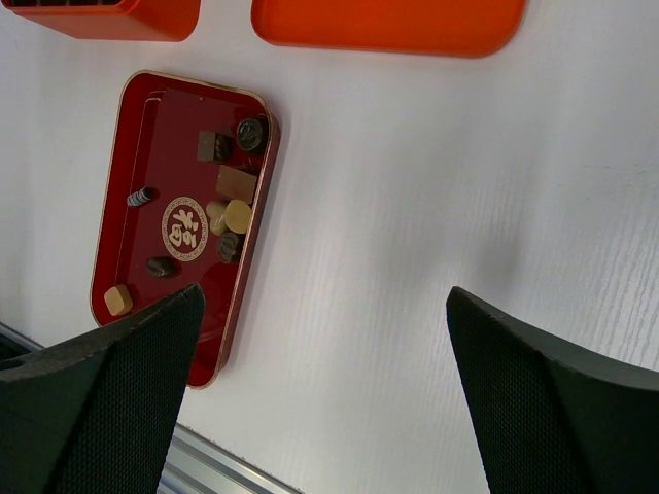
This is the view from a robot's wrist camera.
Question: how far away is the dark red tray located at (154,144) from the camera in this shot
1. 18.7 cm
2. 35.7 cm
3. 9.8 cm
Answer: 2. 35.7 cm

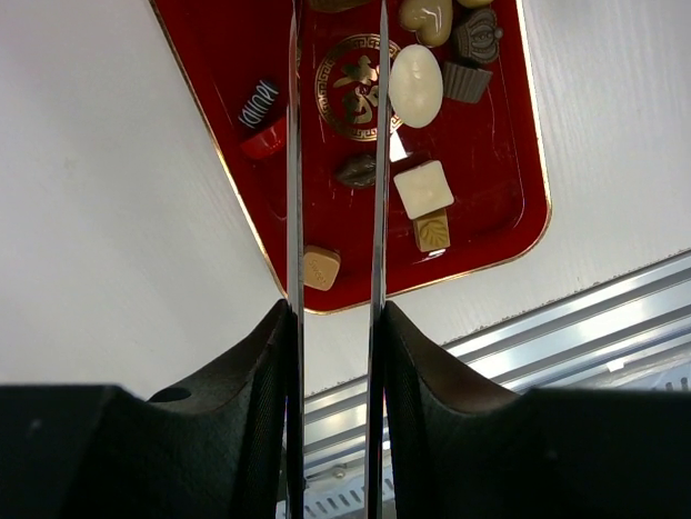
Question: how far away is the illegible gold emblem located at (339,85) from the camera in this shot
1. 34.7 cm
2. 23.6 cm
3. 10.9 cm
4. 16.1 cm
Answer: 2. 23.6 cm

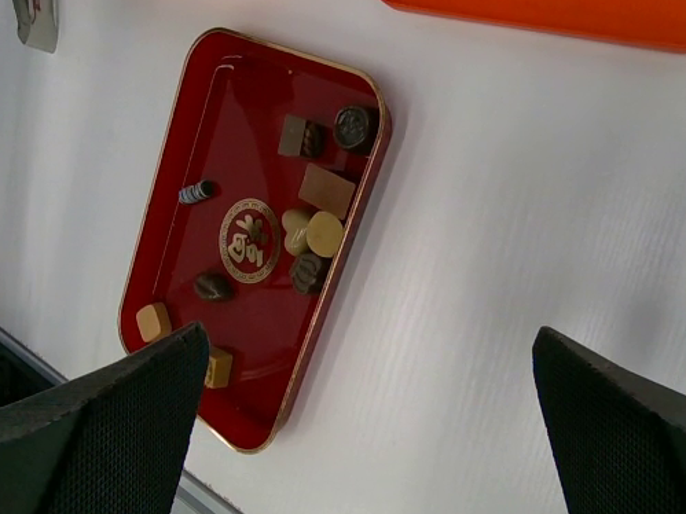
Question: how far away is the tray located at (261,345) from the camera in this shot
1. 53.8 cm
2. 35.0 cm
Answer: 2. 35.0 cm

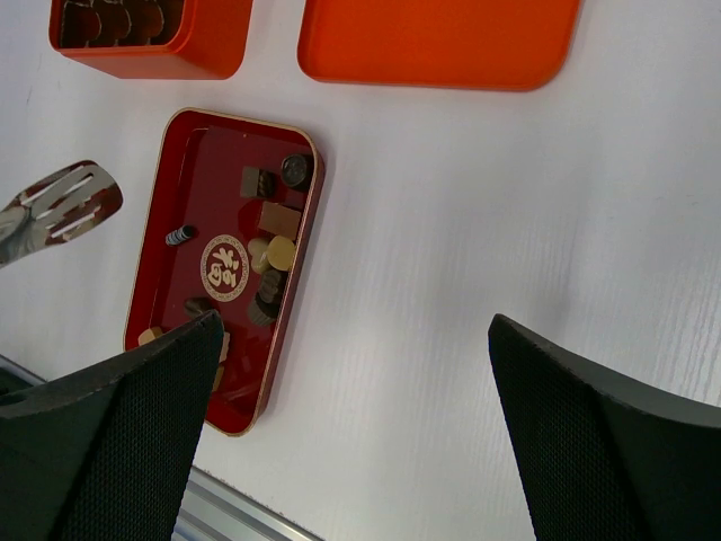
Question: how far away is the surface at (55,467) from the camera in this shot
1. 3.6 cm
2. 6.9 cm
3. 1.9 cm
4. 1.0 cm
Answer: 2. 6.9 cm

